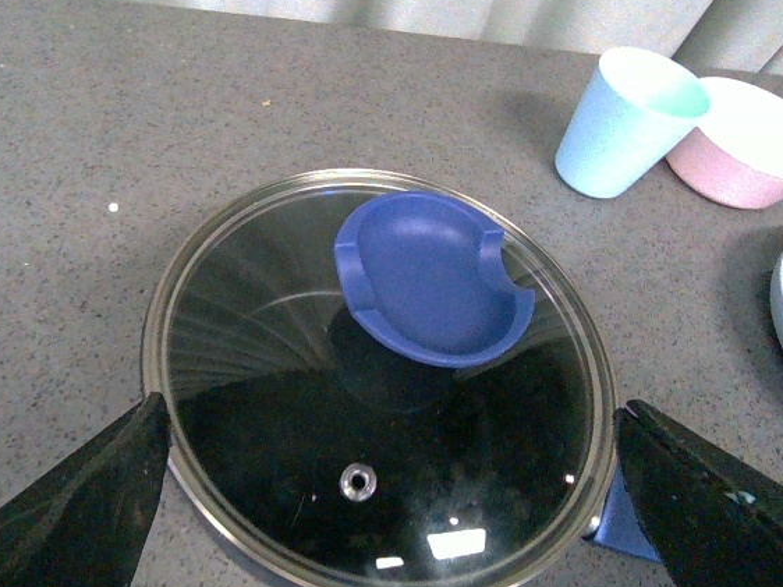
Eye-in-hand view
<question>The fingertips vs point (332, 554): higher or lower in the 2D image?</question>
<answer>Higher.</answer>
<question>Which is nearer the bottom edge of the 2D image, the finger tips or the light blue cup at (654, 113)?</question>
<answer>The finger tips.</answer>
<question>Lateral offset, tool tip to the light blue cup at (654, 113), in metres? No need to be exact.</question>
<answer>Right by 0.19 metres.</answer>
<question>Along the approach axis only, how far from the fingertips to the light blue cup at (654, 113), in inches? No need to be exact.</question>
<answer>11 inches.</answer>
